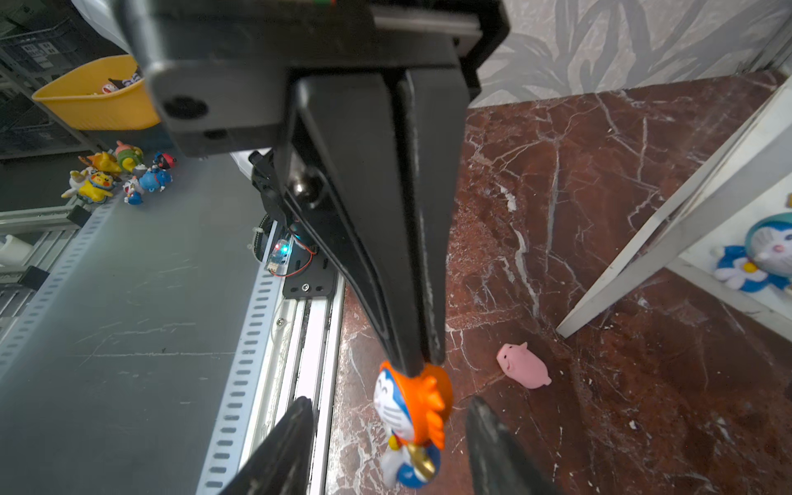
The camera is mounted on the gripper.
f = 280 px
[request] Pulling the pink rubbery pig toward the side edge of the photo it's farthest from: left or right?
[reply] left
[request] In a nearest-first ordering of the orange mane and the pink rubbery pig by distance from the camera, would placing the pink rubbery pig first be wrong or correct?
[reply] wrong
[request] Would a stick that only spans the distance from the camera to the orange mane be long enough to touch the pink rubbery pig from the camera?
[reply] no
